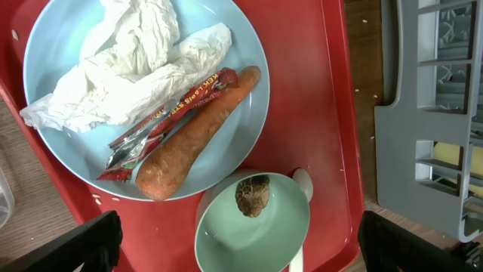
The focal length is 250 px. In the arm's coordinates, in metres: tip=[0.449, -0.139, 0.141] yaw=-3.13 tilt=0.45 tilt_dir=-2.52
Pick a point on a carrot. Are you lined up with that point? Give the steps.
Carrot: pixel (164, 168)
Where the gripper would land: (189, 151)
Gap right in the picture ≈ -0.020 m
Gap up in the picture ≈ -0.010 m
Picture right, in the arm's axes = (cos(yaw), sin(yaw)) = (cos(-3.13), sin(-3.13)) = (-1.000, -0.012)
Picture up, in the arm's axes = (-sin(yaw), cos(yaw)) = (0.012, -1.000)
Move = gap right × picture right + gap up × picture up = -0.020 × (-1.000, -0.012) + (-0.010) × (0.012, -1.000) = (0.020, 0.010) m
New position = tip + move = (0.449, -0.139) + (0.020, 0.010) = (0.469, -0.129) m
Length of the move = √(0.020² + 0.010²) = 0.022 m
Lined up (within 0.02 m)? 0.022 ≥ 0.02, so no
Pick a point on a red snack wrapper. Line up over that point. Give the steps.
Red snack wrapper: pixel (210, 90)
Where the gripper would land: (189, 151)
Gap right in the picture ≈ 0.013 m
Gap up in the picture ≈ 0.050 m
Picture right, in the arm's axes = (cos(yaw), sin(yaw)) = (cos(-3.13), sin(-3.13)) = (-1.000, -0.012)
Picture up, in the arm's axes = (-sin(yaw), cos(yaw)) = (0.012, -1.000)
Move = gap right × picture right + gap up × picture up = 0.013 × (-1.000, -0.012) + 0.050 × (0.012, -1.000) = (-0.012, -0.050) m
New position = tip + move = (0.449, -0.139) + (-0.012, -0.050) = (0.437, -0.189) m
Length of the move = √((-0.012)² + (-0.050)²) = 0.051 m
Lined up already (within 0.02 m)? 0.051 ≥ 0.02, so no
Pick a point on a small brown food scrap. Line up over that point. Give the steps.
Small brown food scrap: pixel (252, 193)
Where the gripper would land: (189, 151)
Gap right in the picture ≈ 0.059 m
Gap up in the picture ≈ -0.049 m
Picture right, in the arm's axes = (cos(yaw), sin(yaw)) = (cos(-3.13), sin(-3.13)) = (-1.000, -0.012)
Picture up, in the arm's axes = (-sin(yaw), cos(yaw)) = (0.012, -1.000)
Move = gap right × picture right + gap up × picture up = 0.059 × (-1.000, -0.012) + (-0.049) × (0.012, -1.000) = (-0.060, 0.048) m
New position = tip + move = (0.449, -0.139) + (-0.060, 0.048) = (0.389, -0.091) m
Length of the move = √((-0.060)² + 0.048²) = 0.077 m
Lined up already (within 0.02 m)? 0.077 ≥ 0.02, so no
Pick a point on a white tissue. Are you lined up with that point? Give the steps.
White tissue: pixel (126, 78)
Where the gripper would land: (189, 151)
Gap right in the picture ≈ -0.041 m
Gap up in the picture ≈ 0.056 m
Picture right, in the arm's axes = (cos(yaw), sin(yaw)) = (cos(-3.13), sin(-3.13)) = (-1.000, -0.012)
Picture up, in the arm's axes = (-sin(yaw), cos(yaw)) = (0.012, -1.000)
Move = gap right × picture right + gap up × picture up = -0.041 × (-1.000, -0.012) + 0.056 × (0.012, -1.000) = (0.042, -0.056) m
New position = tip + move = (0.449, -0.139) + (0.042, -0.056) = (0.491, -0.195) m
Length of the move = √(0.042² + (-0.056)²) = 0.070 m
Lined up (within 0.02 m)? 0.070 ≥ 0.02, so no
